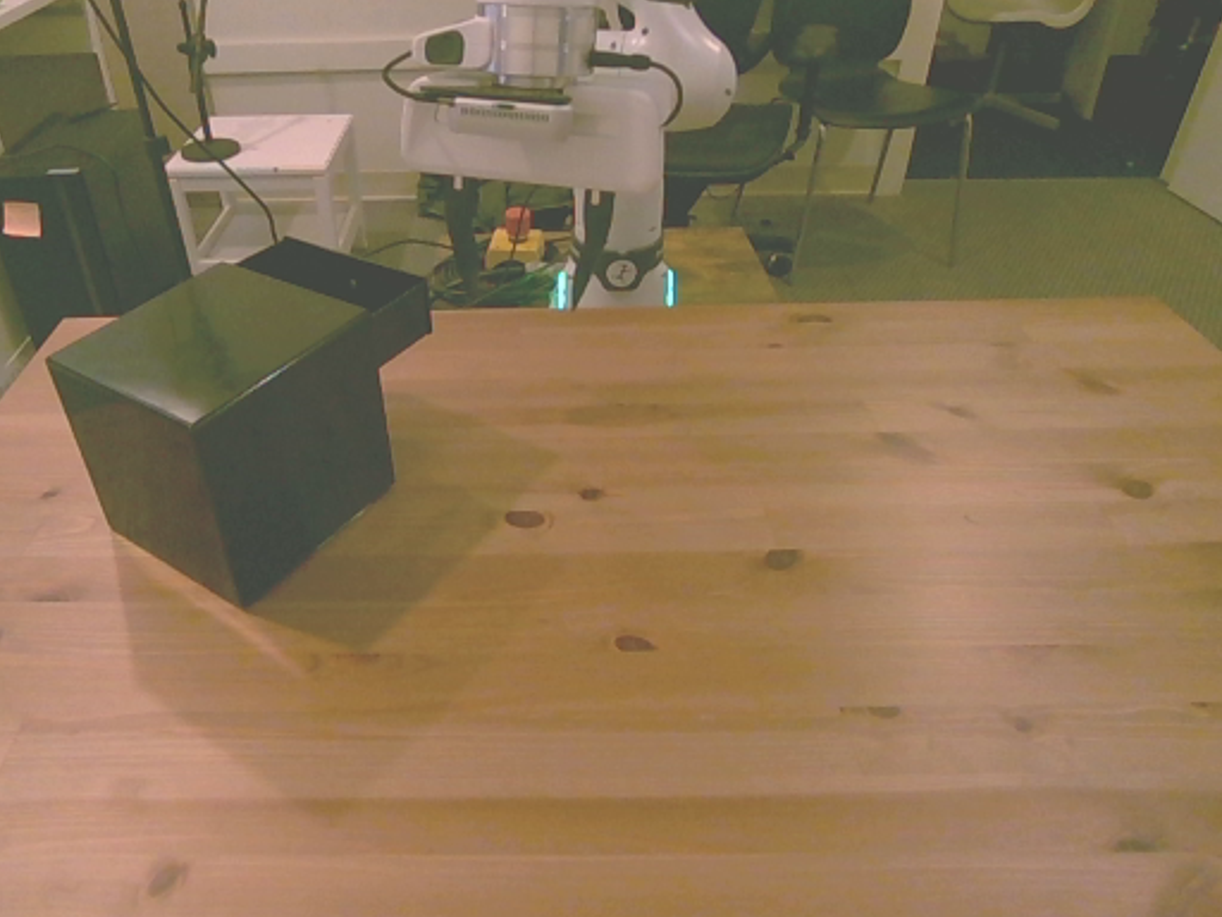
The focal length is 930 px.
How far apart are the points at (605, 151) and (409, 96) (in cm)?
15.2
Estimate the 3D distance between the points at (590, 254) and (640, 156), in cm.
8.4
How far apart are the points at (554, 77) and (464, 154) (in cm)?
9.6
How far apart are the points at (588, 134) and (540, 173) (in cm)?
4.5
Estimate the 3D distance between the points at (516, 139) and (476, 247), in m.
0.098
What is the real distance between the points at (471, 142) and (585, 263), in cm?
12.5
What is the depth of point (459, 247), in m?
0.739
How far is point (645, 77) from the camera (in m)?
0.650
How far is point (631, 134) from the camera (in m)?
0.653
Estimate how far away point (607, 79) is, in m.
0.658
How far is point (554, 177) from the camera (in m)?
0.684
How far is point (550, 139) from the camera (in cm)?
67.4
